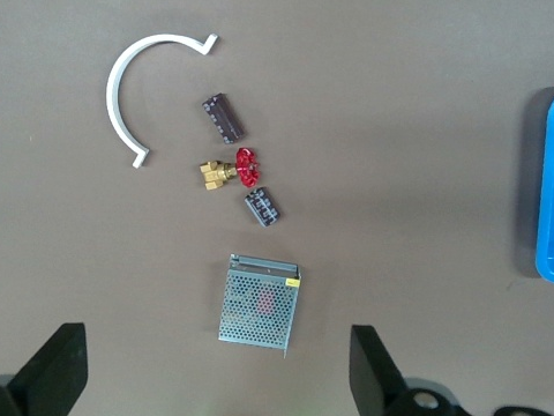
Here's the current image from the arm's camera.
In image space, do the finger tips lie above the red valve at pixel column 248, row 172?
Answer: No.
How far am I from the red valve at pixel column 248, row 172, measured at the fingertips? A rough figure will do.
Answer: Something like 16 inches.
